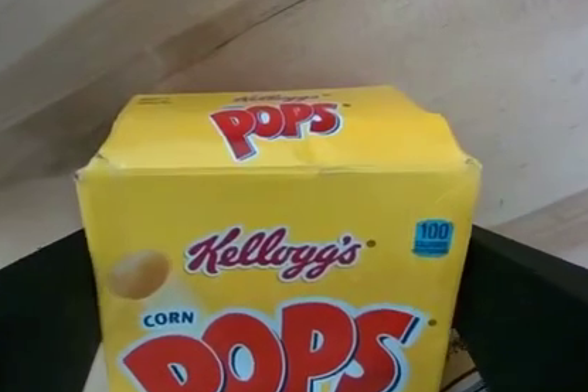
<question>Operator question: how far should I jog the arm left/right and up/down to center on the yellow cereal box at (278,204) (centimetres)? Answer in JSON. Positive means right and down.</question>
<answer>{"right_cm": -0.5, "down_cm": -2.2}</answer>
